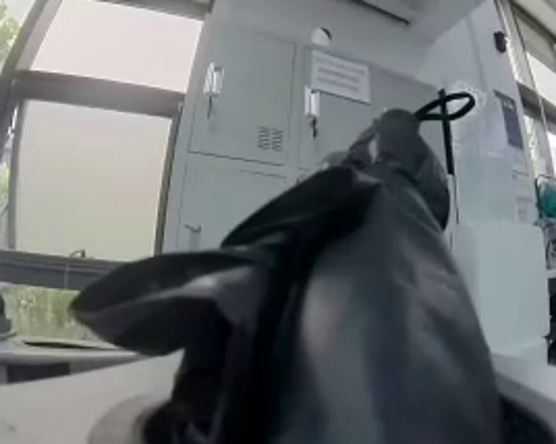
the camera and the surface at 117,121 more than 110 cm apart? Yep
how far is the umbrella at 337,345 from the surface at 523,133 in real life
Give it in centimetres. 279.6 cm
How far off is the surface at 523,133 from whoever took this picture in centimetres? Approximately 195.1 cm.
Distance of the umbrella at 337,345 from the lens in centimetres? Maybe 7.1 cm.
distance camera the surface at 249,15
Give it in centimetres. Its depth is about 137.6 cm.
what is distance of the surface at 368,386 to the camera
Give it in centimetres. About 6.3 cm from the camera.
